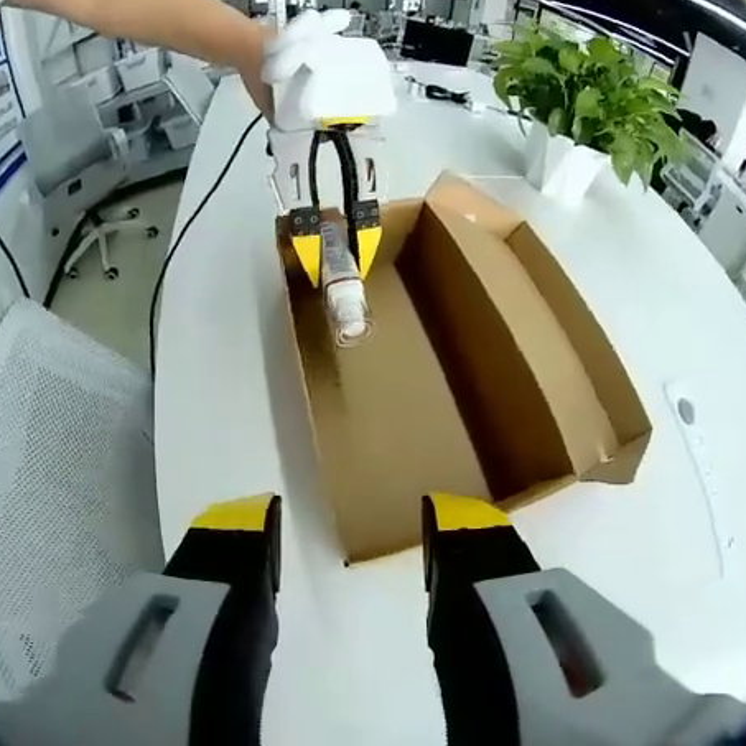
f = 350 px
From the viewpoint of the camera, is the bottle to the right or left of the potted plant? -> Left
To place the box at (489, 391) at the bottle, which direction across the image would it travel, left or right? -> Left
Is the bottle narrow enough to be grasped by fingers that can open only to 0.04 m? -> Yes
Judging by the image, which way, down or up, should the bottle go to reach the potted plant? -> Up
